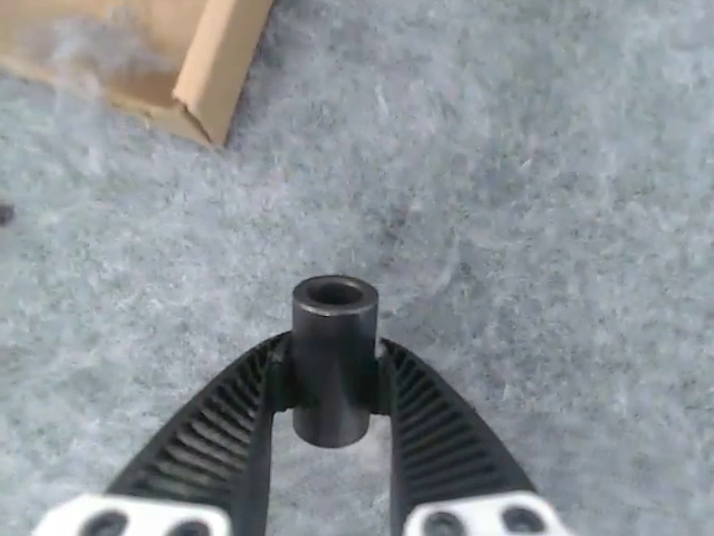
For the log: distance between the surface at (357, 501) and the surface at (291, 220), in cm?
Roughly 8.6 centimeters in a straight line.

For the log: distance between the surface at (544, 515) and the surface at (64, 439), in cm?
Roughly 13.3 centimeters in a straight line.

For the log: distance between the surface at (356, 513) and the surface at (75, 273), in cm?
Roughly 10.8 centimeters in a straight line.

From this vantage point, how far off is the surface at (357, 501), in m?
About 0.150 meters.

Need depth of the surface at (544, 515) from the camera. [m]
About 0.076 meters from the camera.

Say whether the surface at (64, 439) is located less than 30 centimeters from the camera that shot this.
Yep

